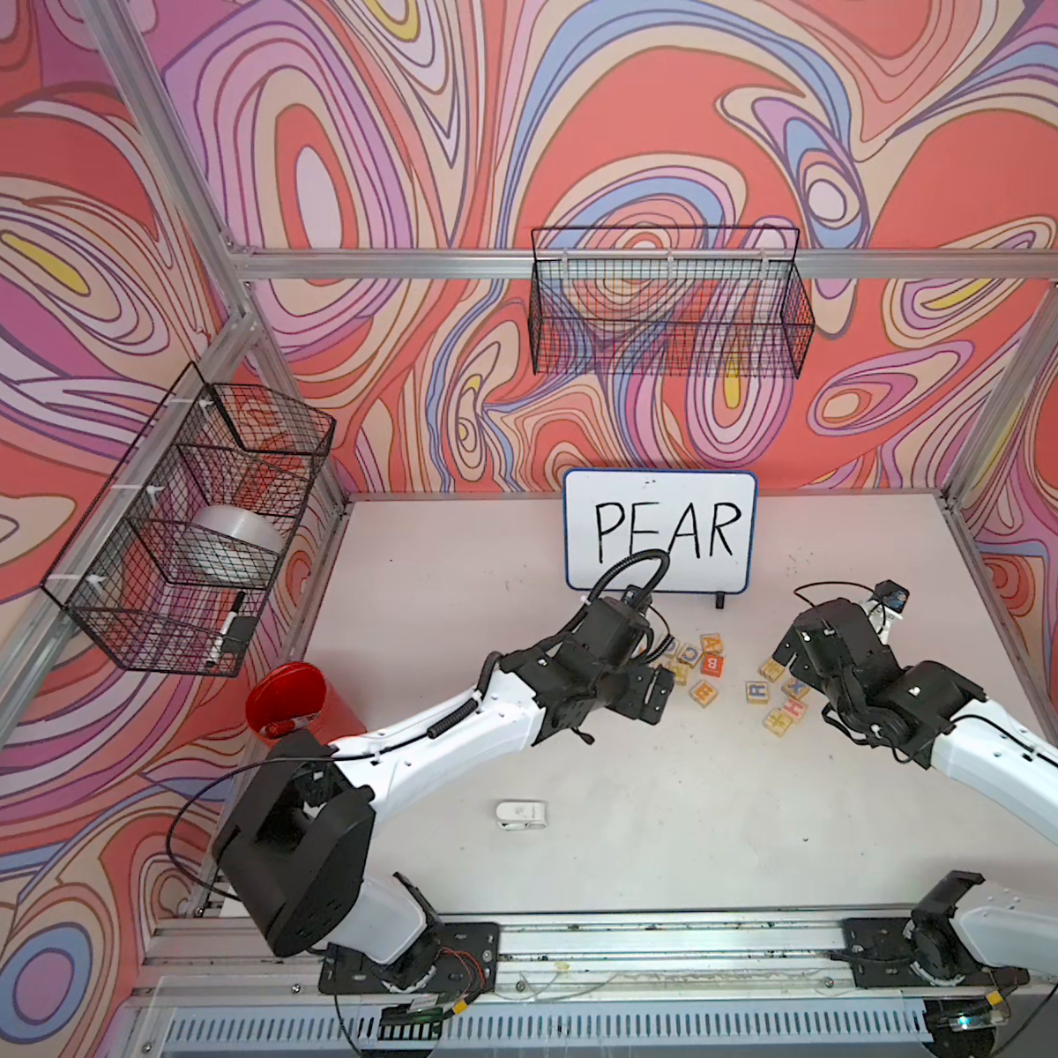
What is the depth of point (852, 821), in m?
0.857
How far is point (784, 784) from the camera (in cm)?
89.2
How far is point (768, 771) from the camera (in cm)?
89.8
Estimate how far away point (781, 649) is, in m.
0.754
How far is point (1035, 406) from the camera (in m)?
1.039
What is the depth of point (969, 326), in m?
1.012
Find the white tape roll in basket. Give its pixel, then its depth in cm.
(249, 546), 71.4 cm
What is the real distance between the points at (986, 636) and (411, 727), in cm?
92.9
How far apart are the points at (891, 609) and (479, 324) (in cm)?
72.7
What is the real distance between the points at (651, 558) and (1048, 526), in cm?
72.0
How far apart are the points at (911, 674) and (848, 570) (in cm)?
53.9
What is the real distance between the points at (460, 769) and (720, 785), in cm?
47.1
